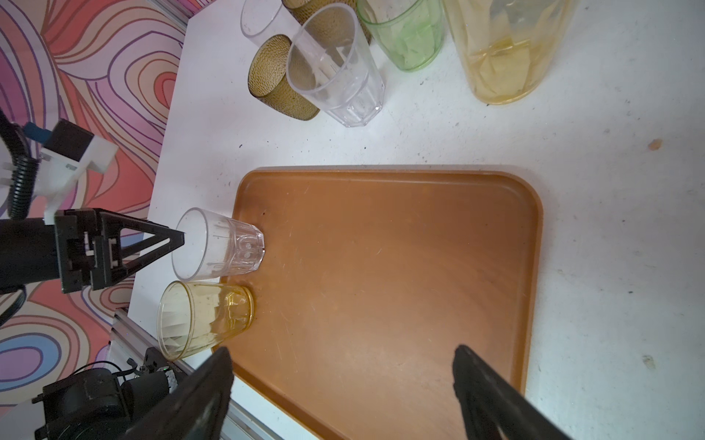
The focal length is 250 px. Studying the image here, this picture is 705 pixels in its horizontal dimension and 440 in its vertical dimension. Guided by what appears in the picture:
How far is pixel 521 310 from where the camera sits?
192mm

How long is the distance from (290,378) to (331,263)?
5.53 inches

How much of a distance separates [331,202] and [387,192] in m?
0.073

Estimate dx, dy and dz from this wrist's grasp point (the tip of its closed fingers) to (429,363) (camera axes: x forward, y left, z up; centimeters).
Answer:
(12.6, -8.3, -7.1)

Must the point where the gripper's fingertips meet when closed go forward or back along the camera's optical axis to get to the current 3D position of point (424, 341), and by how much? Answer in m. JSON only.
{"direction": "forward", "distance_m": 0.132}

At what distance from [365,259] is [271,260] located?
0.471ft

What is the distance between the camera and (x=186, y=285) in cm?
28.7

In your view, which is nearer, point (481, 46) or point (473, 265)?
point (481, 46)

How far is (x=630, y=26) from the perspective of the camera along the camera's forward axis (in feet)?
0.614

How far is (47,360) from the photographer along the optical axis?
0.515 metres

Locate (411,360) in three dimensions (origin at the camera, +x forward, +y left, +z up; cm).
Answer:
(22.9, -6.8, -12.4)

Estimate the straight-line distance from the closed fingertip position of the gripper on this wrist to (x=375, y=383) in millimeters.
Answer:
184

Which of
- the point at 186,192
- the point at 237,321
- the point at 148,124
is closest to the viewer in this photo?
the point at 237,321

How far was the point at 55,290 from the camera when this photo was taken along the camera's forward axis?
0.517 m

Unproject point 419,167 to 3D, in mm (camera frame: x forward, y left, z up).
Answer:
(257, -85, 51)

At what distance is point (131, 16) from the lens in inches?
23.04

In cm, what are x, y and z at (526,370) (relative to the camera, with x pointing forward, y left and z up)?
(17.7, -13.6, -10.2)

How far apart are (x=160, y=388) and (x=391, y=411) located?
38.4cm

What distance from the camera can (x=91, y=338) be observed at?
571 mm

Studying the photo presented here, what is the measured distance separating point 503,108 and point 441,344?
8.15 inches

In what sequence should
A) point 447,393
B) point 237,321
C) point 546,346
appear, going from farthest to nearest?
point 237,321 > point 447,393 > point 546,346

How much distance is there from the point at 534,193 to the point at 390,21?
0.580 feet

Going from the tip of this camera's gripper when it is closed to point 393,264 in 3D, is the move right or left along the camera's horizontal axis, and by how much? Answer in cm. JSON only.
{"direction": "right", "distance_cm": 5.7}

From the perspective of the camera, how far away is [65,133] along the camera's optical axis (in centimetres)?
22.8

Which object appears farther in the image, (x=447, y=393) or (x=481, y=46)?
(x=447, y=393)

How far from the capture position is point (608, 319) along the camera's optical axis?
169mm
